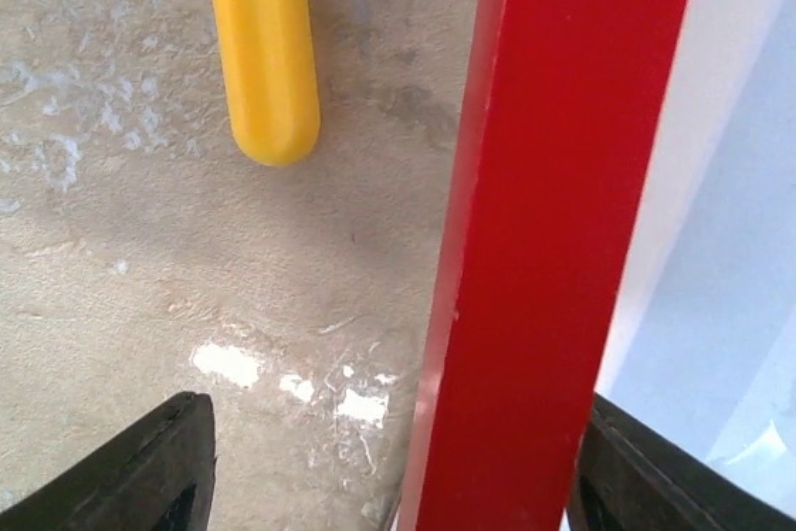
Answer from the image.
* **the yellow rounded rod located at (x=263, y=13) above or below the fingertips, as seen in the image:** above
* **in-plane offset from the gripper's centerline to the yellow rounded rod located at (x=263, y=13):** 2.2 cm to the left / 6.4 cm up
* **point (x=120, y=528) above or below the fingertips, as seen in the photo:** below
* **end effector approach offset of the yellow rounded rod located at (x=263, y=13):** 3.4 cm
